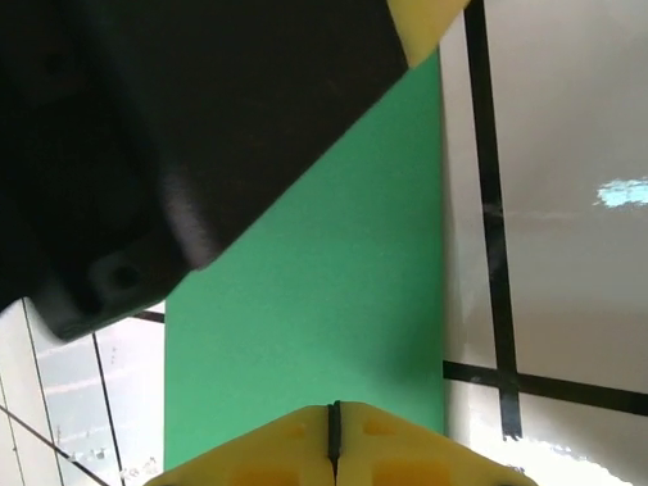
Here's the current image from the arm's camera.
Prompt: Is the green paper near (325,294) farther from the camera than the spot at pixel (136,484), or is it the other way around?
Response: The spot at pixel (136,484)

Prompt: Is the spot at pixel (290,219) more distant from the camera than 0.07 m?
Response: Yes

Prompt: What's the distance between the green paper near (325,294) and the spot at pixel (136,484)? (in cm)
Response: 17.0 cm

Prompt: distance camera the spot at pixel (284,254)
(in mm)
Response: 133 mm

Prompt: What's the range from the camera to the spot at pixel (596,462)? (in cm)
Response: 8.7 cm

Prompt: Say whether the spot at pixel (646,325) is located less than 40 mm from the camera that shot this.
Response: No

